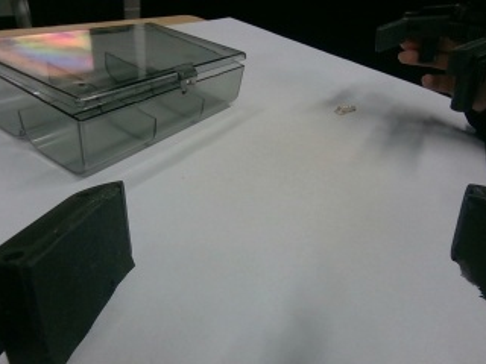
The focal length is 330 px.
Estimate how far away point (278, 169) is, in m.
0.271
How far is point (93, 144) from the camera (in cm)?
20.4
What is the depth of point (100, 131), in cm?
20.4
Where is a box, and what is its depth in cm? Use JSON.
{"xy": [93, 91], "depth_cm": 19.5}
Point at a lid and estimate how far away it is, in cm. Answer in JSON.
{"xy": [78, 64], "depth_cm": 23.1}
